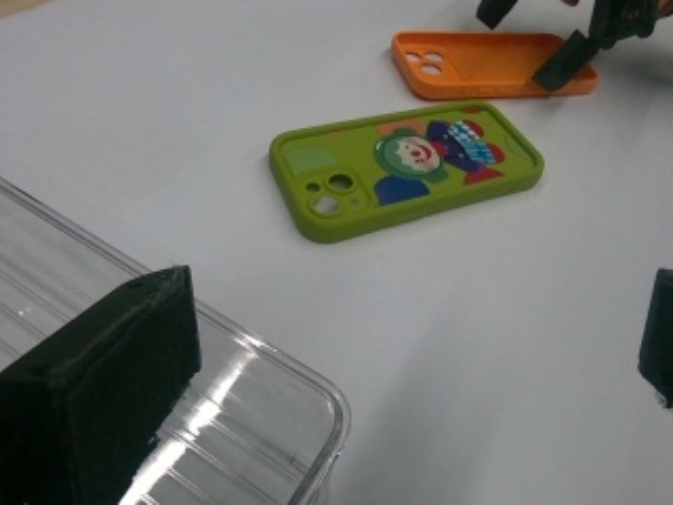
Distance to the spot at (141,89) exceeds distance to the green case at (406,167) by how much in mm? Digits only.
48
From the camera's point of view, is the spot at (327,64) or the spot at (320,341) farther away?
spot at (327,64)
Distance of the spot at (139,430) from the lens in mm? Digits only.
72
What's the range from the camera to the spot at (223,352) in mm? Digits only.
191
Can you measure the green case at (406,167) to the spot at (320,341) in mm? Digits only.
111
